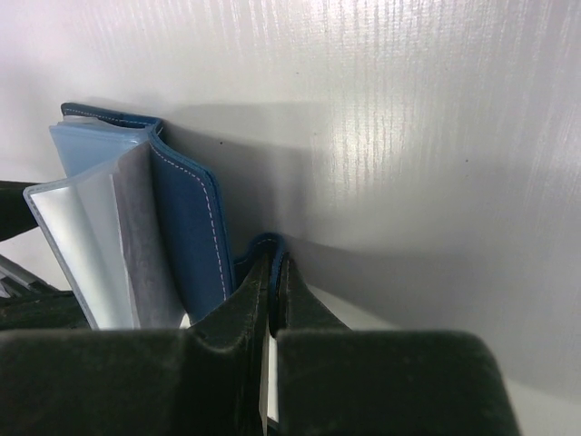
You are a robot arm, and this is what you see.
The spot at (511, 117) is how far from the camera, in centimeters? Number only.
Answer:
8
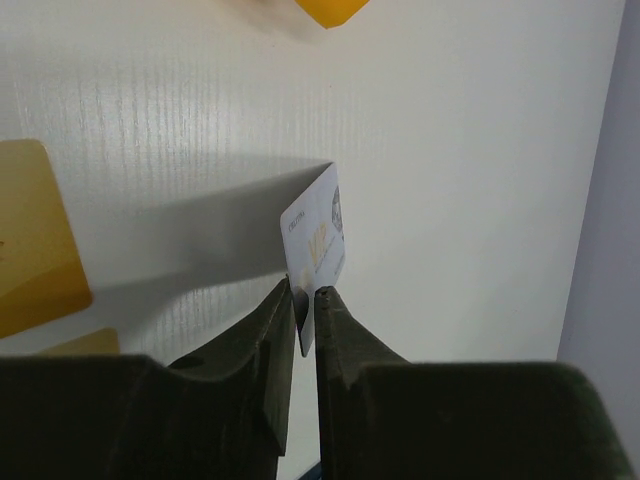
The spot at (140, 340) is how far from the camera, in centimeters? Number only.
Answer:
14
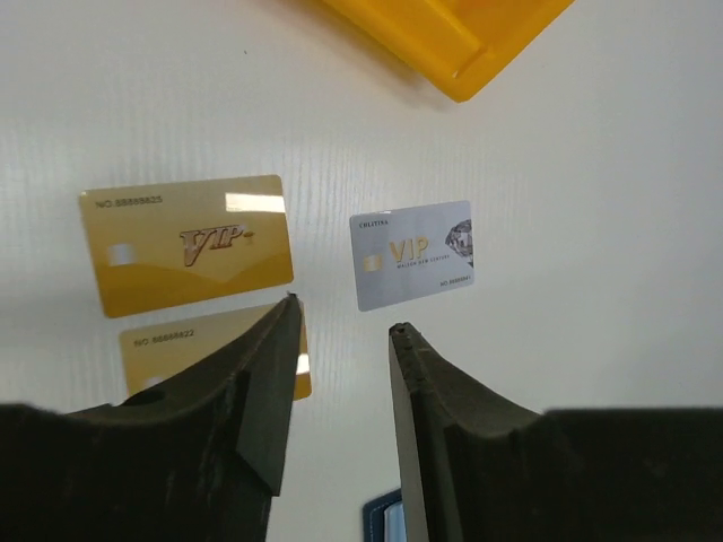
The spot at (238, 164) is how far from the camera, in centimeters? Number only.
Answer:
21
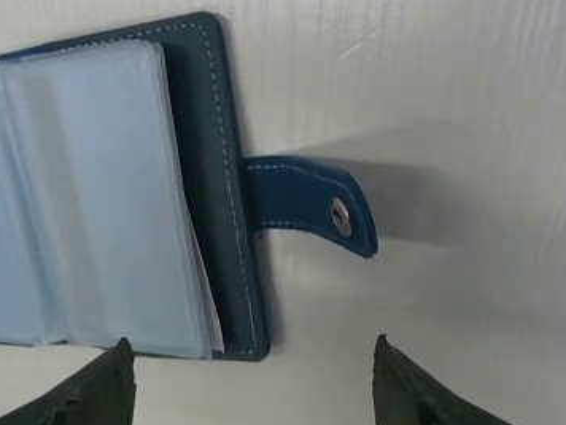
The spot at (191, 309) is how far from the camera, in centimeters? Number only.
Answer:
19
